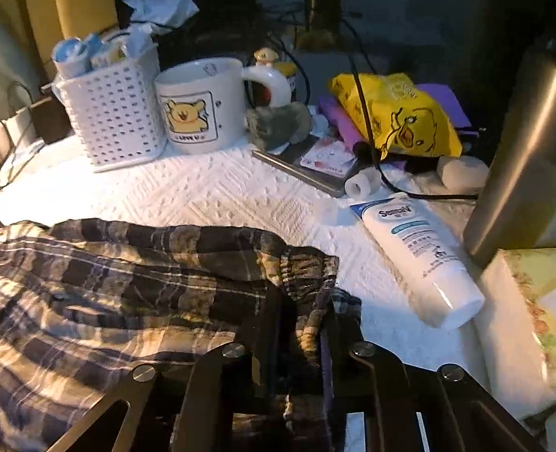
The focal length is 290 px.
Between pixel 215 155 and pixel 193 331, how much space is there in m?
0.198

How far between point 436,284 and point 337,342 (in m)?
0.086

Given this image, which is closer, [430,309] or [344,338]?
[344,338]

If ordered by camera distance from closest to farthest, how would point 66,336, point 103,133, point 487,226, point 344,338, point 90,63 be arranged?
1. point 344,338
2. point 66,336
3. point 487,226
4. point 90,63
5. point 103,133

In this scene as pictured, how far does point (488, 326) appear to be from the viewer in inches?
4.90

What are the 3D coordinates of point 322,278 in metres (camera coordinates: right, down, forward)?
(0.019, 0.023, 0.123)

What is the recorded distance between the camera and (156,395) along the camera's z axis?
2.41 inches

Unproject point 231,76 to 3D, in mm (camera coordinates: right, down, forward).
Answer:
(-48, -145, 249)

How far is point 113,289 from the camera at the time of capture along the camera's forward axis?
137mm

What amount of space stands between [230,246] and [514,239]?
0.175m

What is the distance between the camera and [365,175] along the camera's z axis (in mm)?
226

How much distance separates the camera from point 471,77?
0.422 meters

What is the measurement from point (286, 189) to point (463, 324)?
170mm

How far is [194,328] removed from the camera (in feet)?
0.409

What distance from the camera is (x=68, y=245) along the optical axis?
0.150m

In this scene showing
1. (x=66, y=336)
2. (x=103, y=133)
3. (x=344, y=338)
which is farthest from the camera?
(x=103, y=133)

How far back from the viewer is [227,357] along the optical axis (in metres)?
0.074

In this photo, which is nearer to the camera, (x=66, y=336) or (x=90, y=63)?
(x=66, y=336)

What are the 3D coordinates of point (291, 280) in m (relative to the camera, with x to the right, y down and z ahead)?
(0.006, 0.024, 0.125)

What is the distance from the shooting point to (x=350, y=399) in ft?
0.203

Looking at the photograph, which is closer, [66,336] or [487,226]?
[66,336]

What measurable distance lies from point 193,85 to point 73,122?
14.0 cm

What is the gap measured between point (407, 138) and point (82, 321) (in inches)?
10.61
